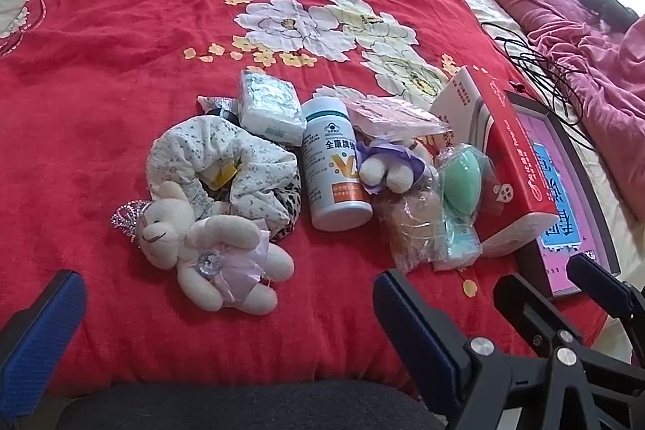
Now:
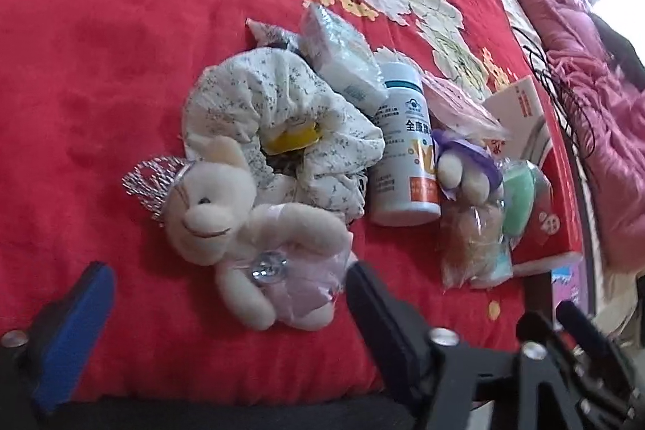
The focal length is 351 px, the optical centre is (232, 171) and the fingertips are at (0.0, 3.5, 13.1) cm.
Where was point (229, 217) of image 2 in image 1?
[170, 229]
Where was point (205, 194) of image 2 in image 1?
[156, 218]
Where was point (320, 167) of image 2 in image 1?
[237, 190]
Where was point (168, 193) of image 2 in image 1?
[136, 222]
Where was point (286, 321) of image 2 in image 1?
[236, 306]
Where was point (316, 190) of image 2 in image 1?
[237, 206]
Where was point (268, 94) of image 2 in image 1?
[195, 148]
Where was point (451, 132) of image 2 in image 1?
[376, 140]
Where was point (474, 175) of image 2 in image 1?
[394, 169]
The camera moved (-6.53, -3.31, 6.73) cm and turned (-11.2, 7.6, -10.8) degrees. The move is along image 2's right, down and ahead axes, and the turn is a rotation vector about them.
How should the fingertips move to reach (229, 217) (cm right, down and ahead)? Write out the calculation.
Same point in image 1: (170, 229)
Lens distortion: small
With the camera's turn undone = (170, 229) rotated by (11.2, -7.6, 10.8) degrees = (118, 144)
Disparity in x = 118 - 229 = -111 px
Pixels from centre = 118 - 232 = -114 px
Depth = (focal length · move right - pixels from centre · move ahead) / disparity = (351 · (-6.53) - (-114) · 6.73) / (-111) = (-2292.03 - (-767.22)) / (-111) = -1524.81 / (-111) = 13.7 cm
Right of the camera = (x - centre x) · depth / focal length = (229 - 232) · 13.7 / 351 = -0.1 cm
Down from the camera = (y - centre y) · depth / focal length = (217 - 171) · 13.7 / 351 = 1.8 cm
Offset = (right, down, depth) - fingertips = (-0.1, 1.8, 13.7) - (0.0, 3.5, 13.1) = (-0.1, -1.7, 0.6) cm
If I closed now, would that point be between the fingertips? maybe
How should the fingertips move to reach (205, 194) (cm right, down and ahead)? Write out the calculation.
Same point in image 1: (156, 218)
Lens distortion: small
With the camera's turn undone = (156, 218) rotated by (11.2, -7.6, 10.8) degrees = (105, 130)
Disparity in x = 105 - 205 = -100 px
Pixels from centre = 105 - 232 = -127 px
Depth = (focal length · move right - pixels from centre · move ahead) / disparity = (351 · (-6.53) - (-127) · 6.73) / (-100) = (-2292.03 - (-854.71)) / (-100) = -1437.32 / (-100) = 14.4 cm
Right of the camera = (x - centre x) · depth / focal length = (205 - 232) · 14.4 / 351 = -1.1 cm
Down from the camera = (y - centre y) · depth / focal length = (194 - 171) · 14.4 / 351 = 0.9 cm
Offset = (right, down, depth) - fingertips = (-1.1, 0.9, 14.4) - (0.0, 3.5, 13.1) = (-1.1, -2.6, 1.3) cm
If I closed now, would that point be between the fingertips? no
